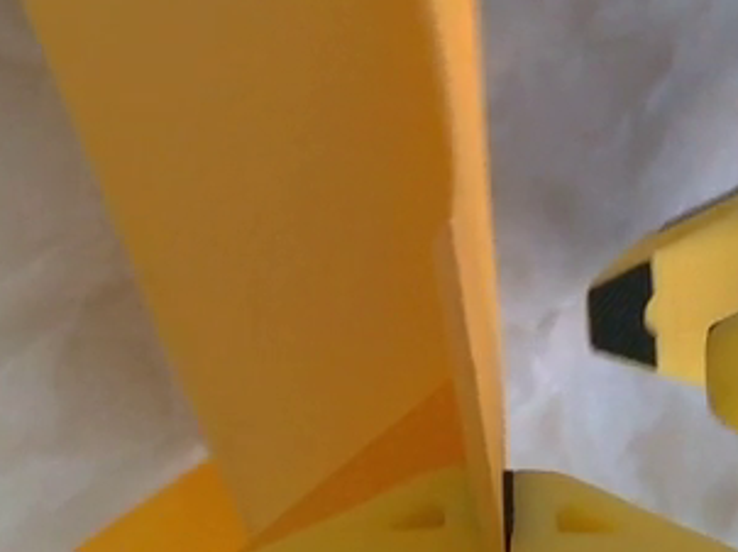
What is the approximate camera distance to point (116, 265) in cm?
19.7

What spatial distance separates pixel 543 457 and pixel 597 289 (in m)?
0.074

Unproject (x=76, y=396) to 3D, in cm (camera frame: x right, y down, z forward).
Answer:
(-5.4, 2.2, 19.3)

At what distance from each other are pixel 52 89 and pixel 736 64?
8.97 inches

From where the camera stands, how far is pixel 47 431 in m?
0.190

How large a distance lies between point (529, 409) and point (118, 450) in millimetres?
108

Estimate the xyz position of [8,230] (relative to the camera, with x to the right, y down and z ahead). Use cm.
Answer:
(-6.5, -0.9, 18.6)

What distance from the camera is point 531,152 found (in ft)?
0.849

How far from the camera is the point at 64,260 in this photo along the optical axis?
0.628ft

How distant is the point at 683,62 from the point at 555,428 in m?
0.126

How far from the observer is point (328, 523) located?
3.19 inches

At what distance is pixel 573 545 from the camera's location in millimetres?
74

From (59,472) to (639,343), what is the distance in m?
0.116

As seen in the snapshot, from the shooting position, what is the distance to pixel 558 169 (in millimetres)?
265

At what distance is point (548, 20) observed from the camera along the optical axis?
0.865ft

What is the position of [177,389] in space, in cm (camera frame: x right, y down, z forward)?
(-3.8, 2.2, 20.4)

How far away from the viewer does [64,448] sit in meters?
0.191
